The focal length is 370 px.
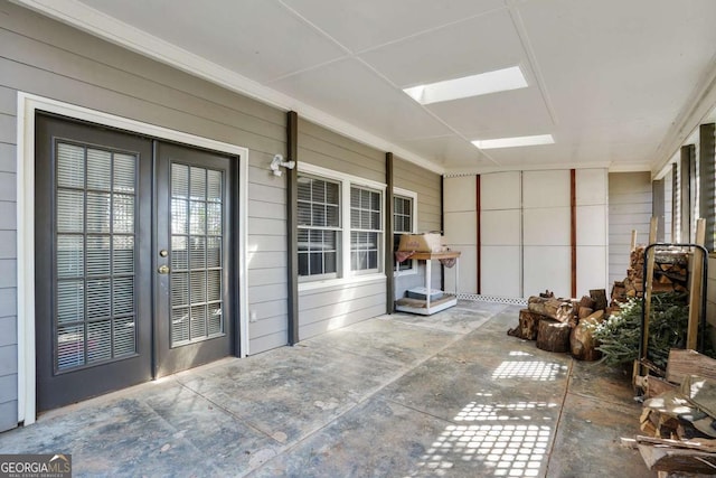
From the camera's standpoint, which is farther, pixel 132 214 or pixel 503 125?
pixel 503 125

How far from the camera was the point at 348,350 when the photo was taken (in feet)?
13.1

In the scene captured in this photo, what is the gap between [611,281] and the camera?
23.5 feet

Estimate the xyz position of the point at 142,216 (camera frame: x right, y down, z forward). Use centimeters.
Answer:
(-177, -18, 300)

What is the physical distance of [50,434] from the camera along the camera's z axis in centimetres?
222

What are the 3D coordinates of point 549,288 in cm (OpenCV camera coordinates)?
(369, 95, 703)

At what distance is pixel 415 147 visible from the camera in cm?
614

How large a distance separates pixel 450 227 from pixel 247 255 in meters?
5.30

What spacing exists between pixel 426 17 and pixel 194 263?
2784 millimetres

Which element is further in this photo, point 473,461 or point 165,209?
point 165,209

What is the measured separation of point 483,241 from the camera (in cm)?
762

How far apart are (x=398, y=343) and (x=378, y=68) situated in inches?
117

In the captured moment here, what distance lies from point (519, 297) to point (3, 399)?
7.38 meters

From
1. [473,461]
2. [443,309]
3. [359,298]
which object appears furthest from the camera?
[443,309]

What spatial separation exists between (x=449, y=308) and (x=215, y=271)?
440 centimetres

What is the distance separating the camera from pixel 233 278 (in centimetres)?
368

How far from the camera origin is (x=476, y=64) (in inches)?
125

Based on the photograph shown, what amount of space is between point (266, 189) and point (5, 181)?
2.06 meters

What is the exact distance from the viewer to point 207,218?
348cm

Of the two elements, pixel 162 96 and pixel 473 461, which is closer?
pixel 473 461

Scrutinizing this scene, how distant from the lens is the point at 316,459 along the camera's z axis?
6.63 ft

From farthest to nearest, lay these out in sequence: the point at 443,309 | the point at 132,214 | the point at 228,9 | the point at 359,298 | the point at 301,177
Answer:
the point at 443,309 → the point at 359,298 → the point at 301,177 → the point at 132,214 → the point at 228,9

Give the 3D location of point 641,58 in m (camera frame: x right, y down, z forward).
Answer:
(2.33, -1.48, 3.01)
